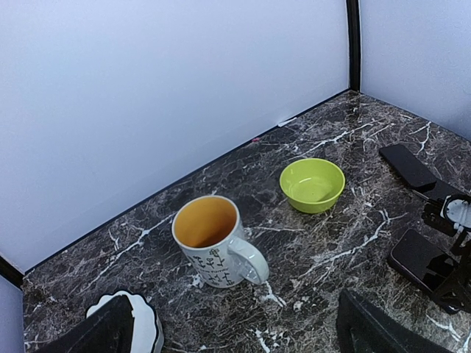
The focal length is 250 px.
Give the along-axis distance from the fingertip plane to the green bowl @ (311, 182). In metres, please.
0.354 m
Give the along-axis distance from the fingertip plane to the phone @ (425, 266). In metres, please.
0.142 m
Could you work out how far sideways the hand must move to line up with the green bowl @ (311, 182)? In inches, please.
Right: 5.9 in
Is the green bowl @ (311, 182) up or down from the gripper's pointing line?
Down
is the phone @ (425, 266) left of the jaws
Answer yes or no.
No
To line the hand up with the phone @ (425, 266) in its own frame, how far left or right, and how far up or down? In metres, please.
Right: 0.288 m, down: 0.147 m
